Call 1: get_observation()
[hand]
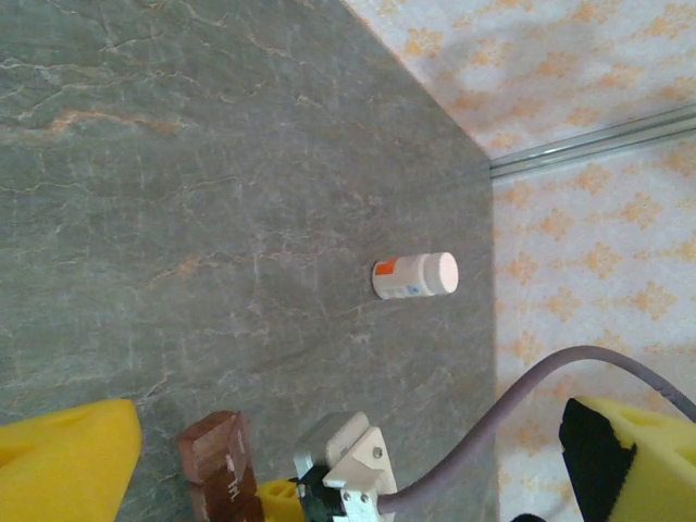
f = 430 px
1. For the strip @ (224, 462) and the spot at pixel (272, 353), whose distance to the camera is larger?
The spot at pixel (272, 353).
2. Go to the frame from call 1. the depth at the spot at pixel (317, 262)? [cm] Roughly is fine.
About 40 cm.
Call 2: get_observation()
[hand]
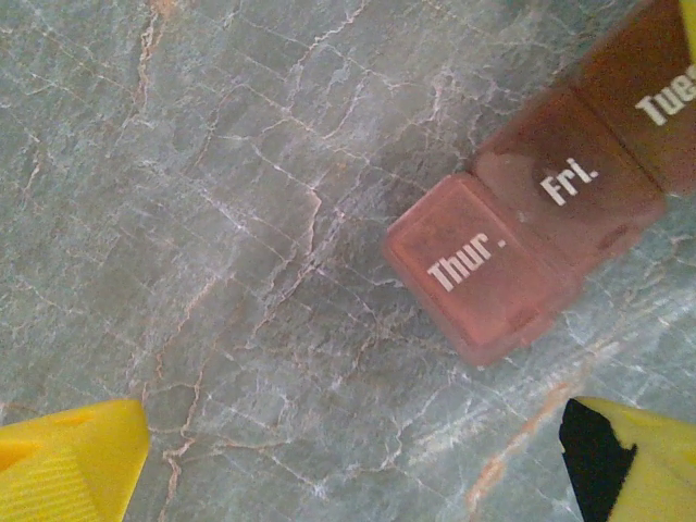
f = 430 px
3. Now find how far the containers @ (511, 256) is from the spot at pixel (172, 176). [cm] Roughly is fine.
About 10 cm.
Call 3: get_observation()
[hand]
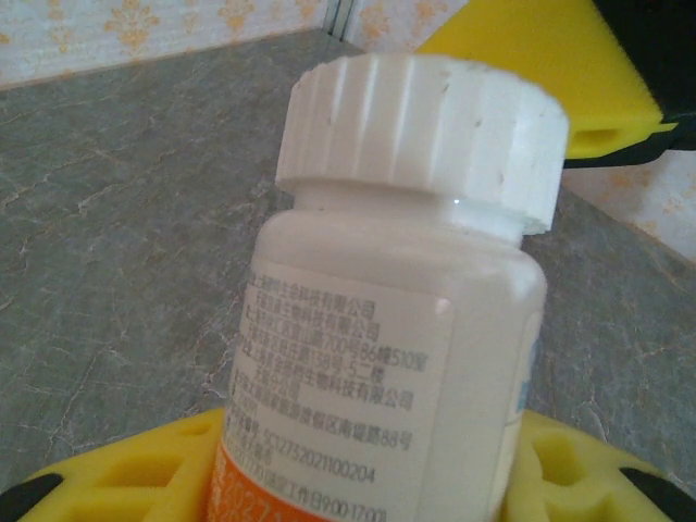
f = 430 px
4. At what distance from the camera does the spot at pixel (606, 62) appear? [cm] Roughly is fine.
About 10 cm.
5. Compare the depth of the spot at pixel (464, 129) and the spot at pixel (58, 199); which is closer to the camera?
The spot at pixel (464, 129).
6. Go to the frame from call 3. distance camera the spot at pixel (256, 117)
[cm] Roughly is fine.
About 45 cm.
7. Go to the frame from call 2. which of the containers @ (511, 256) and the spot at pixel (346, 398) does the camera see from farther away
The spot at pixel (346, 398).
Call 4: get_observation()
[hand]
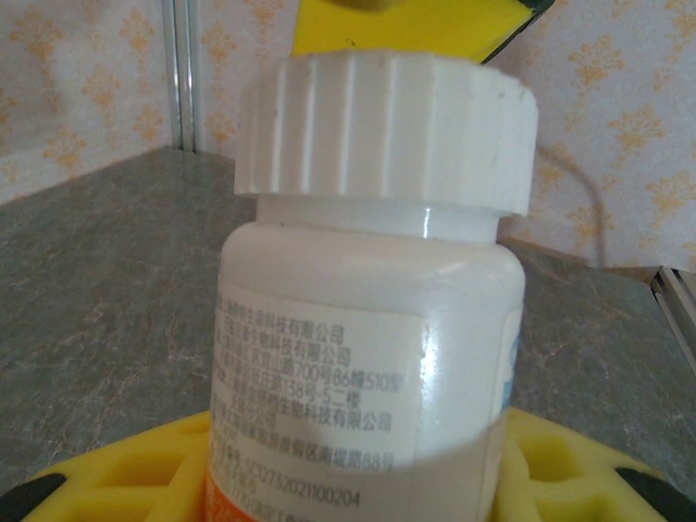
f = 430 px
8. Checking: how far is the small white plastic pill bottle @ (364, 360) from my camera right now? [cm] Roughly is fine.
About 5 cm.
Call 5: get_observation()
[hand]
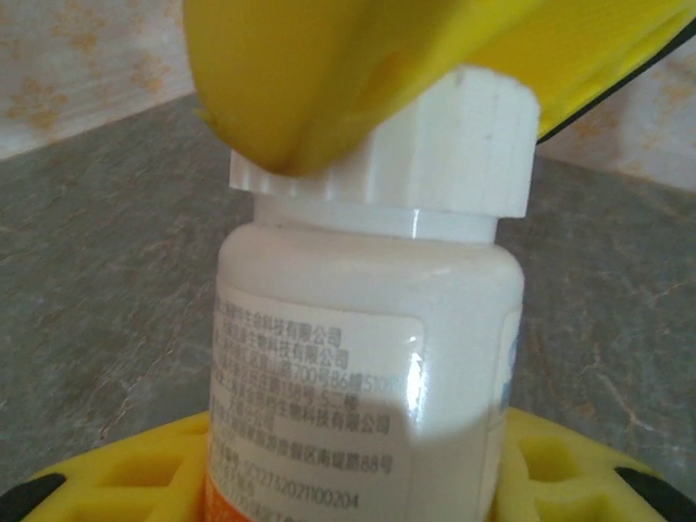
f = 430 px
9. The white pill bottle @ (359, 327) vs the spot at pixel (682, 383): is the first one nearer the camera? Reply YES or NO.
YES.
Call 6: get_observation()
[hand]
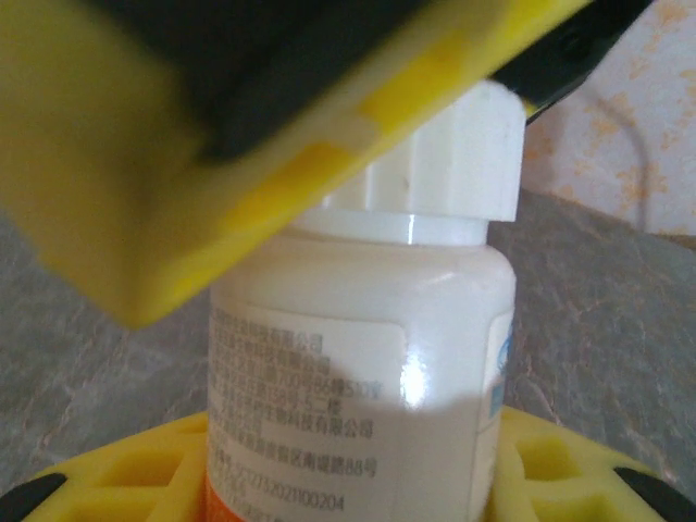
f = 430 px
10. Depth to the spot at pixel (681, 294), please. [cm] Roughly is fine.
About 41 cm.
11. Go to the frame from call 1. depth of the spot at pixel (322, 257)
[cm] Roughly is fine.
About 41 cm.
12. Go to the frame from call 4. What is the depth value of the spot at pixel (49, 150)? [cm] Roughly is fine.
About 50 cm.
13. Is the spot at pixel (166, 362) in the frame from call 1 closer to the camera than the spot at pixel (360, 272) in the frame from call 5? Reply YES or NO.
NO.
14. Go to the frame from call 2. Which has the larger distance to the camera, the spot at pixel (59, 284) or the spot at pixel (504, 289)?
The spot at pixel (59, 284).
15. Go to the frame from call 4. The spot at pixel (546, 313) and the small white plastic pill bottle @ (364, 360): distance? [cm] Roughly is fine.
About 44 cm.
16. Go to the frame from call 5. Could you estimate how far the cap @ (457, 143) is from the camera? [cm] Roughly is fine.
About 5 cm.
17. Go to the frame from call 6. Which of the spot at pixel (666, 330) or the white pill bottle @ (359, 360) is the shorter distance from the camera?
The white pill bottle @ (359, 360).
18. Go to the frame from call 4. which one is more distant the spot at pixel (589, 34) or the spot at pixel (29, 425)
The spot at pixel (589, 34).
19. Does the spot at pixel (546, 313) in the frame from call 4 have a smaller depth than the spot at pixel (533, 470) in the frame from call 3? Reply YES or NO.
NO.
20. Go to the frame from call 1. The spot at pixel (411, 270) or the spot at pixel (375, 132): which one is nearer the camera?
The spot at pixel (411, 270).
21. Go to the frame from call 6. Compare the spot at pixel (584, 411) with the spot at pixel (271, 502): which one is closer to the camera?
The spot at pixel (271, 502).
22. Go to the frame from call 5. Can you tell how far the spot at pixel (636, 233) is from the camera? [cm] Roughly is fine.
About 39 cm.
